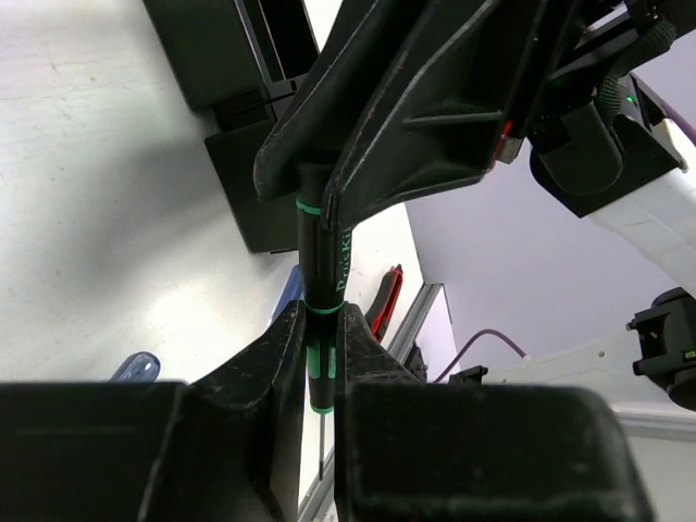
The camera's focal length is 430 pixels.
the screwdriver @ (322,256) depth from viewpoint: 12 centimetres
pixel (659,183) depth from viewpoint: 23 centimetres
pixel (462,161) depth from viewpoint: 15 centimetres
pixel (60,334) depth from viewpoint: 23 centimetres
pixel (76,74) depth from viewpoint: 25 centimetres
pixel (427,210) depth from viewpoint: 77 centimetres
